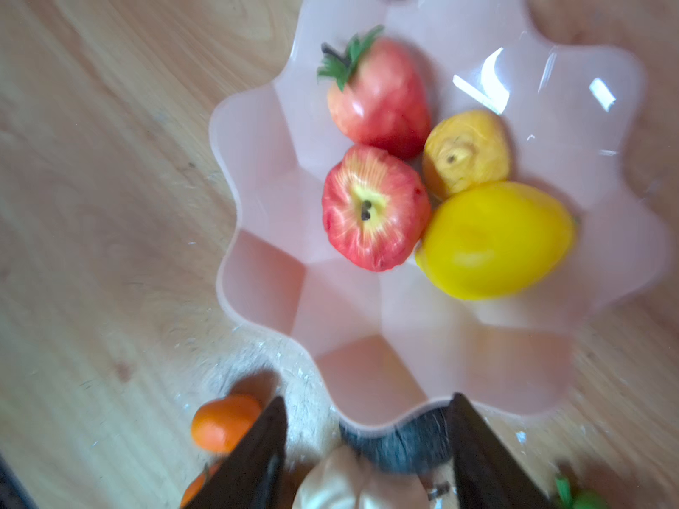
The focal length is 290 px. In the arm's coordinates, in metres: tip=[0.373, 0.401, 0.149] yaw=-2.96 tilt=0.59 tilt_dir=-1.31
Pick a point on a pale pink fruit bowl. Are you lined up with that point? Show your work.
Pale pink fruit bowl: pixel (402, 345)
Where the gripper would land: (378, 351)
Error right in the image ≈ 0.015 m
Error up in the image ≈ 0.002 m
Image right, in the arm's axes = (cos(yaw), sin(yaw)) = (cos(-2.96), sin(-2.96)) = (-0.984, -0.181)
Image up, in the arm's axes = (-sin(yaw), cos(yaw)) = (0.181, -0.984)
Move = error right × image right + error up × image up = 0.015 × (-0.984, -0.181) + 0.002 × (0.181, -0.984) = (-0.014, -0.005) m
Target = tip + move = (0.373, 0.401) + (-0.014, -0.005) = (0.359, 0.396) m
Distance to move = √((-0.014)² + (-0.005)²) = 0.015 m
Lined up (within 0.02 m)? 0.015 < 0.02, so yes
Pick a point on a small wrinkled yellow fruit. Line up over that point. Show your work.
Small wrinkled yellow fruit: pixel (467, 160)
Where the gripper would land: (378, 351)
Error right in the image ≈ 0.052 m
Error up in the image ≈ 0.106 m
Image right, in the arm's axes = (cos(yaw), sin(yaw)) = (cos(-2.96), sin(-2.96)) = (-0.984, -0.181)
Image up, in the arm's axes = (-sin(yaw), cos(yaw)) = (0.181, -0.984)
Move = error right × image right + error up × image up = 0.052 × (-0.984, -0.181) + 0.106 × (0.181, -0.984) = (-0.032, -0.114) m
Target = tip + move = (0.373, 0.401) + (-0.032, -0.114) = (0.341, 0.287) m
Distance to move = √((-0.032)² + (-0.114)²) = 0.118 m
Lined up before the move (within 0.02 m)? 0.118 ≥ 0.02, so no
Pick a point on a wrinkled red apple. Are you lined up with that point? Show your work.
Wrinkled red apple: pixel (374, 198)
Where the gripper would land: (378, 351)
Error right in the image ≈ -0.002 m
Error up in the image ≈ 0.083 m
Image right, in the arm's axes = (cos(yaw), sin(yaw)) = (cos(-2.96), sin(-2.96)) = (-0.984, -0.181)
Image up, in the arm's axes = (-sin(yaw), cos(yaw)) = (0.181, -0.984)
Move = error right × image right + error up × image up = -0.002 × (-0.984, -0.181) + 0.083 × (0.181, -0.984) = (0.017, -0.081) m
Target = tip + move = (0.373, 0.401) + (0.017, -0.081) = (0.390, 0.320) m
Distance to move = √(0.017² + (-0.081)²) = 0.083 m
Lined up (within 0.02 m)? 0.083 ≥ 0.02, so no
